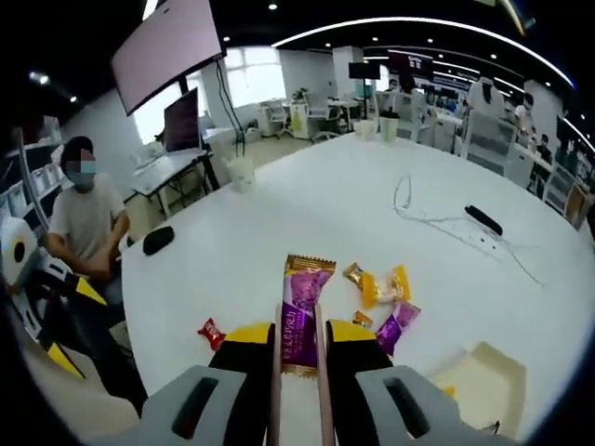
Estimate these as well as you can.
A straight line from the red candy at 212,332 to the purple snack packet at 304,307 would be 177 millimeters long.
Looking at the black mouse at 158,240 and the point at 284,122, the camera sits closer to the black mouse at 158,240.
Depth comparison of the purple snack packet at 304,307 and the white table at 307,203: the farther is the white table.
The point at 429,347 lies at a distance from the black mouse at 158,240 of about 565 millimeters.
From where the picture was taken, the red candy at 212,332 is about 220 millimeters away.
The vector from the point at 203,331 to the point at 297,103 has a length of 3980 millimeters.
The real-world distance between the white table at 307,203 and the point at 284,122 is approximately 4065 millimeters.
The camera depth at the point at 297,103 is 3249 millimeters.
